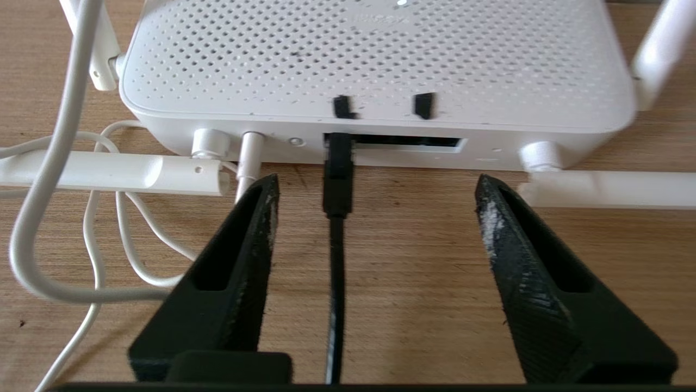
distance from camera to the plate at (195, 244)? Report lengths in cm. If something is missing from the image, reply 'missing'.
missing
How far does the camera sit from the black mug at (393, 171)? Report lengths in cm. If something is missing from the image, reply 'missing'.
missing
